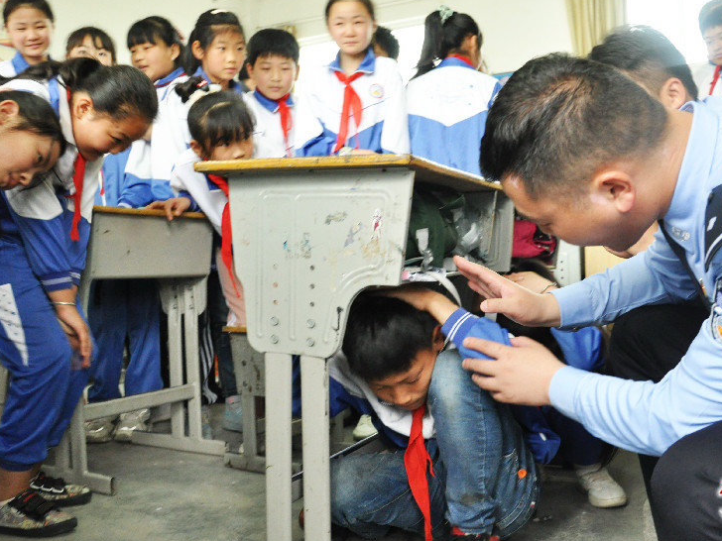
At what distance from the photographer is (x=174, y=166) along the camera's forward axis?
8.09 ft

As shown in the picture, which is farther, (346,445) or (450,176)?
(346,445)

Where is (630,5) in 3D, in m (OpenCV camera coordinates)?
(2.47, -2.44, 5.86)

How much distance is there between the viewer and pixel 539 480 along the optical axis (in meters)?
1.39

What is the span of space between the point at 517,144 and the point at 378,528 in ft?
3.03

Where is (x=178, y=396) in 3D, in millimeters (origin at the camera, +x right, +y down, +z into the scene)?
(-602, 417, 2192)

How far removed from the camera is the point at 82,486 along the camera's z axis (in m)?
1.77

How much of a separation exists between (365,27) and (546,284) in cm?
134

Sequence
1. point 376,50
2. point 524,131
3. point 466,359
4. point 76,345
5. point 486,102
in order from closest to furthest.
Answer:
point 524,131
point 466,359
point 76,345
point 486,102
point 376,50

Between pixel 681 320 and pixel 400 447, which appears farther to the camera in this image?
pixel 400 447

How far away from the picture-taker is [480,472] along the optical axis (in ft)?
4.03

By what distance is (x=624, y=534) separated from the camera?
1.41m

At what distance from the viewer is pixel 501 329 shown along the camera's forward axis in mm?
1192

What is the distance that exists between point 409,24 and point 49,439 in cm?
615

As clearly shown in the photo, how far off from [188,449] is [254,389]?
0.42m

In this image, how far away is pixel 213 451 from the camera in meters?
2.14

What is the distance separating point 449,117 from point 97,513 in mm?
1835

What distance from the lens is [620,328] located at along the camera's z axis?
1.29 metres

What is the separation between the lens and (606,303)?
132 cm

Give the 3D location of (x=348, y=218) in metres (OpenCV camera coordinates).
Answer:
(-0.02, -0.09, 1.15)

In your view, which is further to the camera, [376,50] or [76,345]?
[376,50]

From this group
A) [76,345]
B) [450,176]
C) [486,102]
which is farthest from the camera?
[486,102]

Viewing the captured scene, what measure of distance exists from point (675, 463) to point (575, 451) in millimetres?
850
